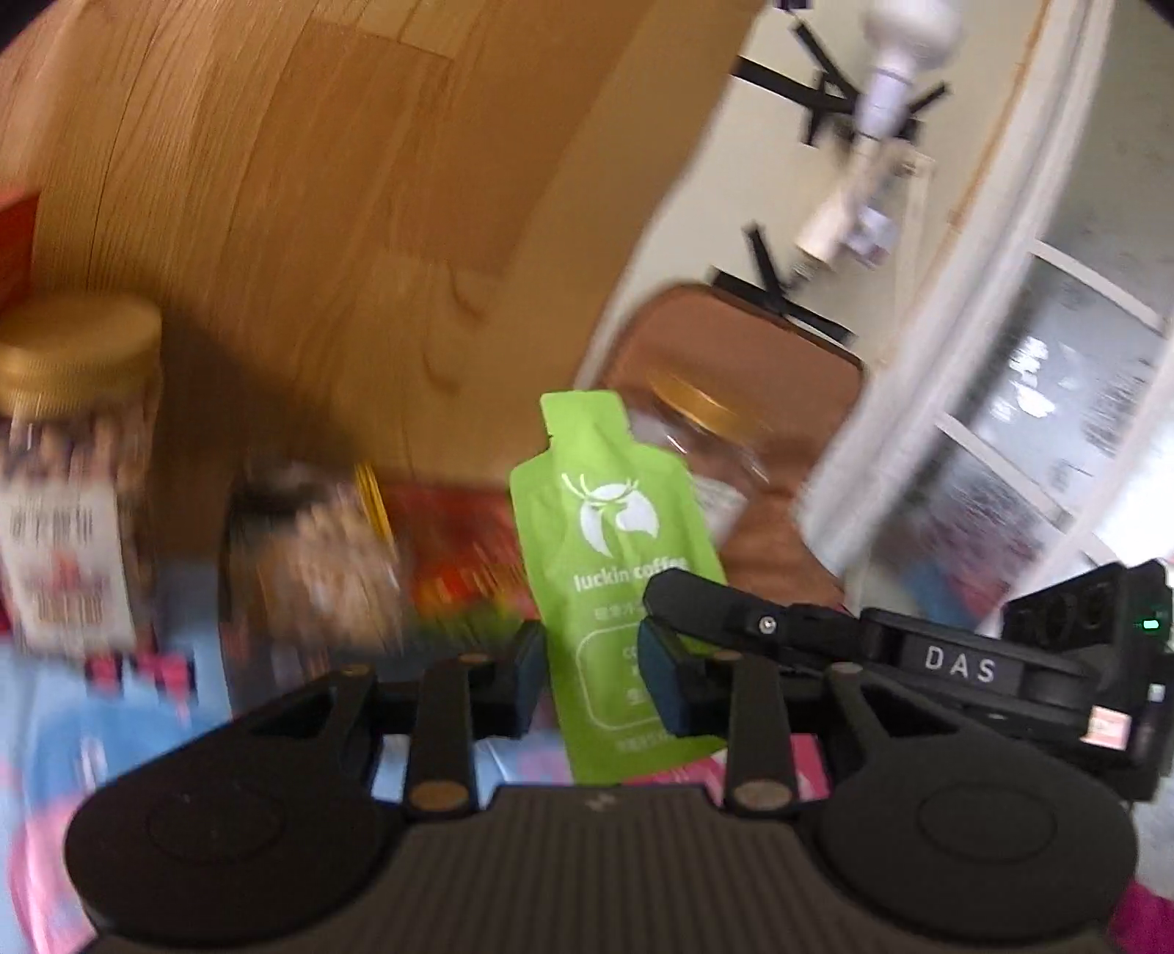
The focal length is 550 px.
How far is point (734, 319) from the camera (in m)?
0.411
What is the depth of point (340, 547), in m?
0.254
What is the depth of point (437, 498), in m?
0.333
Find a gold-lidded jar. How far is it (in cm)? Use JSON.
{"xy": [682, 412], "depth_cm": 35.2}
